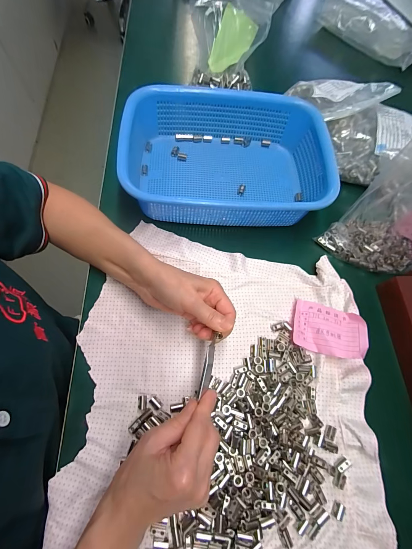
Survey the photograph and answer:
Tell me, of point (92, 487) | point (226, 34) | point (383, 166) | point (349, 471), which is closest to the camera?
point (92, 487)

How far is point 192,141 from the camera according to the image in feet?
1.434

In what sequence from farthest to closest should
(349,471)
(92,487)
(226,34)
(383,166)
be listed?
(226,34) > (383,166) > (349,471) > (92,487)

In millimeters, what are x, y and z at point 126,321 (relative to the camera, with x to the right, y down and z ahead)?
(-100, 61, 309)

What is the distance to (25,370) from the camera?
18.9 cm

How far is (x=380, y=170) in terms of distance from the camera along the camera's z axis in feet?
1.369

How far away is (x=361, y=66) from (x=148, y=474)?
0.883m

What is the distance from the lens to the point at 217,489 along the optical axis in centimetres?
23.5

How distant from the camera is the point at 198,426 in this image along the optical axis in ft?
0.679

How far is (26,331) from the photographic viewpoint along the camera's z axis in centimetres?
19.9

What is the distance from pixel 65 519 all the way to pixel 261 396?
0.229 metres

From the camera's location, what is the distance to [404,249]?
0.379 meters

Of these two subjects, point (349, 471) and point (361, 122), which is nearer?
point (349, 471)

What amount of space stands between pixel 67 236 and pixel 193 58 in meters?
0.484

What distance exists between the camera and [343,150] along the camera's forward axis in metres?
0.432

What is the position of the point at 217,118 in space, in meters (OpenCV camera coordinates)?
(0.018, -0.251, 0.422)

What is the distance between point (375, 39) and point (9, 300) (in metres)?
0.854

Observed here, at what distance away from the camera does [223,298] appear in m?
0.275

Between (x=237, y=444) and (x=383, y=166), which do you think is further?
(x=383, y=166)

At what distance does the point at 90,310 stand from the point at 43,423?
0.446ft

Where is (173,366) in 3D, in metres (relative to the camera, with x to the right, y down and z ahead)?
(-0.040, 0.112, 0.293)

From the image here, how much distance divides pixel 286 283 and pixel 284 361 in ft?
0.354

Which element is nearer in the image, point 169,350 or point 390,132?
point 169,350
